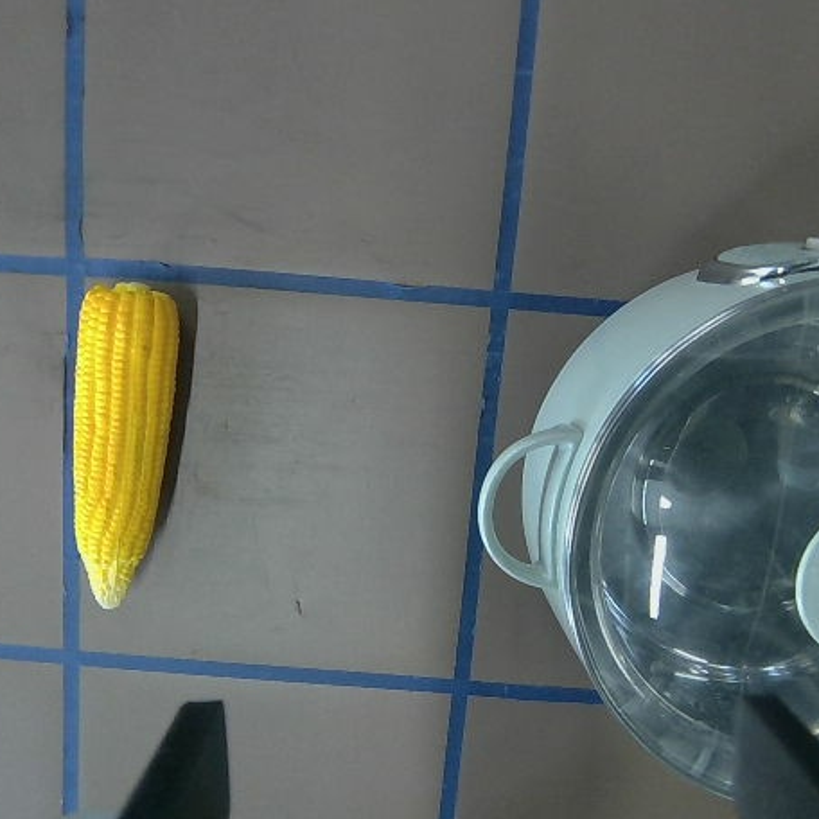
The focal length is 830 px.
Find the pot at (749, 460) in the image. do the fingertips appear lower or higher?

In the image, the fingertips appear lower than the pot at (749, 460).

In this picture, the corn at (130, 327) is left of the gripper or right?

Should be left.

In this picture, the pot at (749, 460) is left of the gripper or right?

Should be right.

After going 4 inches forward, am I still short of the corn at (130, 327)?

Yes

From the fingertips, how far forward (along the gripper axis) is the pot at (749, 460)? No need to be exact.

Looks like 28 centimetres.

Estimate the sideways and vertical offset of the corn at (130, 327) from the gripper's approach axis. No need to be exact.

It's 16 centimetres to the left and 8 centimetres up.

